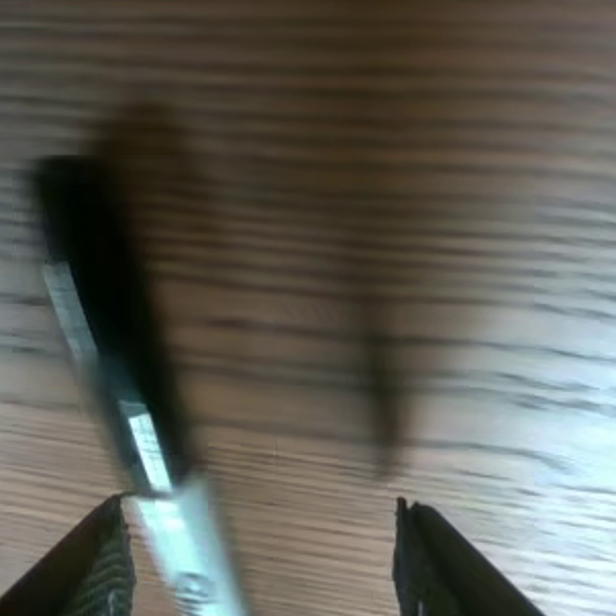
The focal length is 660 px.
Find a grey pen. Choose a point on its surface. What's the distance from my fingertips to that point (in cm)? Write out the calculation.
Where the fingertips would meet: at (266, 536), depth ≈ 9.5 cm
Grey pen: at (94, 274), depth ≈ 9.4 cm
Ahead = object depth − fingertip depth = 9.4 − 9.5 = -0.1 cm
Right of the fingertips ≈ -2.4 cm
Down from the fingertips ≈ -3.8 cm
Total distance = √(ahead² + right² + down²) = √((-0.1)² + (-2.4)² + (-3.8)²) = 4.5 cm
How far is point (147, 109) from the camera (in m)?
0.09
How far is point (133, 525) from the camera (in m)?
0.12
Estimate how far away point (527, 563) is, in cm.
11.0
